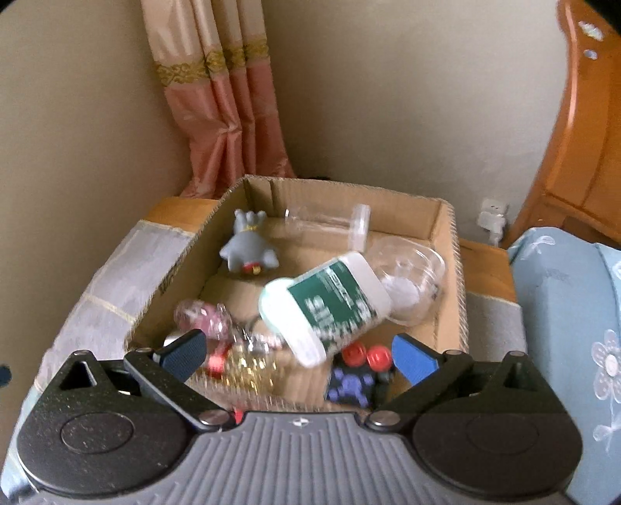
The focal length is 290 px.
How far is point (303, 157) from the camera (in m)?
0.91
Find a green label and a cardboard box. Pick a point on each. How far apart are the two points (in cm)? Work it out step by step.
Green label: at (328, 297), depth ≈ 21.4 cm
Cardboard box: at (199, 274), depth ≈ 28.7 cm
Offset across the image ≈ 12.7 cm
Depth offset = 28.7 - 21.4 = 7.3 cm
Distance = sqrt(offset across the image^2 + depth offset^2) = sqrt(12.7^2 + 7.3^2) = 14.6 cm
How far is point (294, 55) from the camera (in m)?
0.65
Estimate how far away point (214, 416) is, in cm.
5.8
